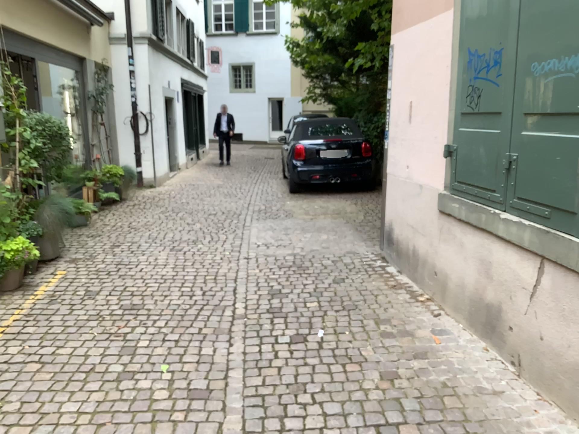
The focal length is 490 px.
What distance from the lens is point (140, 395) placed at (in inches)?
103

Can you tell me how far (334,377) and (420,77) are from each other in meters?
2.50

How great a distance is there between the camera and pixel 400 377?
2771mm

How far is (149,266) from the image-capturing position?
478 centimetres

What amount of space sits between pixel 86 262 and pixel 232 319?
2060 millimetres

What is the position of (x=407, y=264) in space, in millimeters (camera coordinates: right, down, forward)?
(1115, 431, 4430)

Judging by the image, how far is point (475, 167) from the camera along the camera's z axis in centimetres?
315

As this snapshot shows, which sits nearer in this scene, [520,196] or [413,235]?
[520,196]

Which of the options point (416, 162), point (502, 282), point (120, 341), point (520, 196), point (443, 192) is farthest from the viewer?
point (416, 162)

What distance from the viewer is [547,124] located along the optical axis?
2.43 metres

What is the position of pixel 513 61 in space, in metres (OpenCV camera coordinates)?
(1.27, -0.87, 2.70)

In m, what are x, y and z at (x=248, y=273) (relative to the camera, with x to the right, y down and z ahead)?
(-0.34, 0.54, 4.67)

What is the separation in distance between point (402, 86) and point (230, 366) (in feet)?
9.38

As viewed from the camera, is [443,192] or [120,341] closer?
[120,341]

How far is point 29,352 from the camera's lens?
3053 mm

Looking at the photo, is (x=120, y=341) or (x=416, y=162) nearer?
(x=120, y=341)

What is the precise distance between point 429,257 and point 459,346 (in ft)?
3.11

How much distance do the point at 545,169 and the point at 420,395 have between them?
4.39 ft

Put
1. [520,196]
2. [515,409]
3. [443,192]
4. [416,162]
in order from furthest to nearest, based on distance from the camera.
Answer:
[416,162] > [443,192] > [520,196] > [515,409]

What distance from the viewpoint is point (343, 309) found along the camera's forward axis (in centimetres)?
375

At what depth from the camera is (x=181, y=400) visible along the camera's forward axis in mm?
2578

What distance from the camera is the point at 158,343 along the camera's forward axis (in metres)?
3.22

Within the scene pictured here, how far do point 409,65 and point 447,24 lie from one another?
2.48 ft
